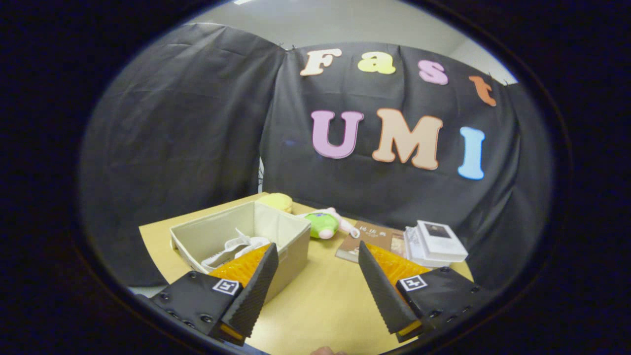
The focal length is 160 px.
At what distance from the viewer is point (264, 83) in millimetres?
896

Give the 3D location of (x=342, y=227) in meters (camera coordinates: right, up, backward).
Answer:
(0.085, -0.183, -0.573)

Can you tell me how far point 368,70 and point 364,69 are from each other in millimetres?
27

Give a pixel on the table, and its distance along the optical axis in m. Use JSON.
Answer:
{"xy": [320, 301], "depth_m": 0.285}

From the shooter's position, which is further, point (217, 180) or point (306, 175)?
point (306, 175)

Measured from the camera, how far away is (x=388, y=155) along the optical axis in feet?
2.57

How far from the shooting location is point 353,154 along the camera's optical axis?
0.87 metres

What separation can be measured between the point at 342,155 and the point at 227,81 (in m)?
0.88

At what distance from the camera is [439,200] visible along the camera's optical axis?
2.261 ft

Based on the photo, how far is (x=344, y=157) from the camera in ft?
2.92

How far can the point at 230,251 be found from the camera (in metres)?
0.32

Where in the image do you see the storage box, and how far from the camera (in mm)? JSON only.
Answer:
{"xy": [236, 236], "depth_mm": 389}

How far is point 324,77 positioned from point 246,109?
21.96 inches

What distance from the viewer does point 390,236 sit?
55.8cm

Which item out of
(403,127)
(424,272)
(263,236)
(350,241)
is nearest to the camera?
(424,272)

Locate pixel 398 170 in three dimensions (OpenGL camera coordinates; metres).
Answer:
(0.415, 0.080, -0.776)

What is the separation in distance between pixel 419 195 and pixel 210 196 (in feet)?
3.79

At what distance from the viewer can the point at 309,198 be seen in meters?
1.02
